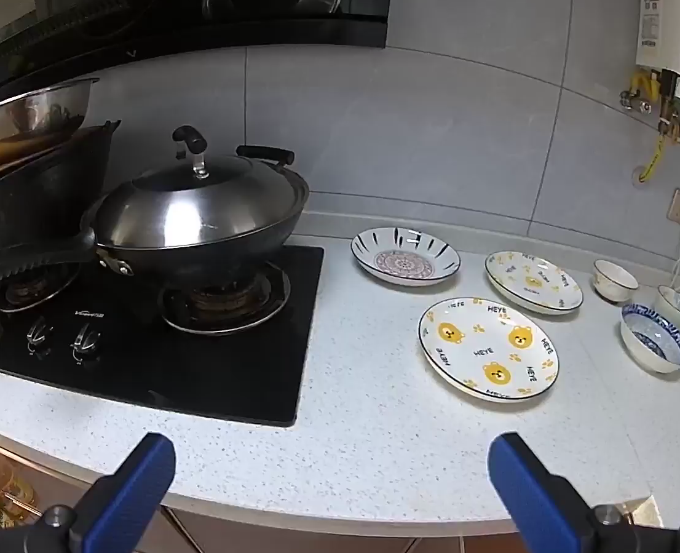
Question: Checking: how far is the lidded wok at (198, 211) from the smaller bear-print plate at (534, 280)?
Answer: ~61.0 centimeters

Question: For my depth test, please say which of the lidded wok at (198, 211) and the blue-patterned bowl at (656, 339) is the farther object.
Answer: the blue-patterned bowl

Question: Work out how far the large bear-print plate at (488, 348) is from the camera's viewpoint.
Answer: ~48.7 centimeters

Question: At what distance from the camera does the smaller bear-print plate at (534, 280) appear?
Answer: ~67.5 centimeters

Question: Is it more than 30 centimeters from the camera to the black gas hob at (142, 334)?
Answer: yep

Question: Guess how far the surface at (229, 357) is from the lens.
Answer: ~44.0 centimeters

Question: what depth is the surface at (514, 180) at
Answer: ~67.9 centimeters

